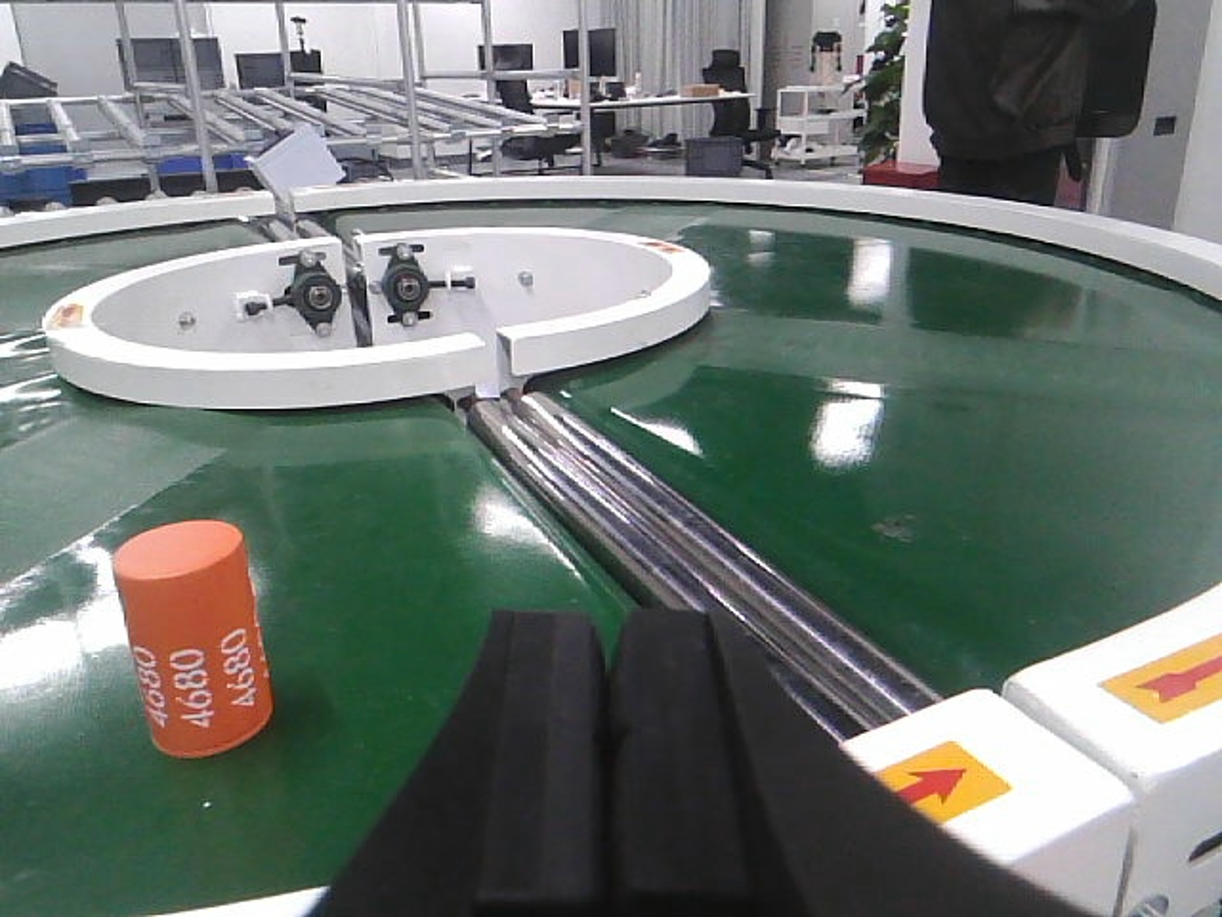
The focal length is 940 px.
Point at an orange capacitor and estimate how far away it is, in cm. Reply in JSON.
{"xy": [193, 637], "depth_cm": 33.5}
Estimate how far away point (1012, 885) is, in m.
0.071
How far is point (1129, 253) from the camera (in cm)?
103.6
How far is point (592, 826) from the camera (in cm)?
8.0
